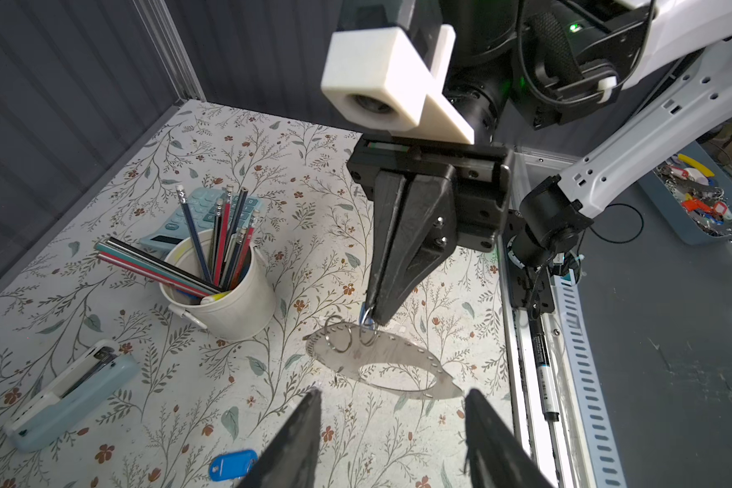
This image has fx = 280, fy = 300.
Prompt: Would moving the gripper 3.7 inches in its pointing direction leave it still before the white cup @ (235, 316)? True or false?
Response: True.

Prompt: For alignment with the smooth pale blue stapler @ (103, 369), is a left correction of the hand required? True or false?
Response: True.

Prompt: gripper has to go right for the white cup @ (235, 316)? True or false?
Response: False.

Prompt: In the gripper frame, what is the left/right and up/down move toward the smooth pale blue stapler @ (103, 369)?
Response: 12.9 inches to the left / 6.8 inches down.

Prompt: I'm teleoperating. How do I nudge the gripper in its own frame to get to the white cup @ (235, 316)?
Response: 7.1 inches to the left / 5.0 inches down / 7.8 inches forward.

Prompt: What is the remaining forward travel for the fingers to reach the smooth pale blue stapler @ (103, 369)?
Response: 6.6 inches.

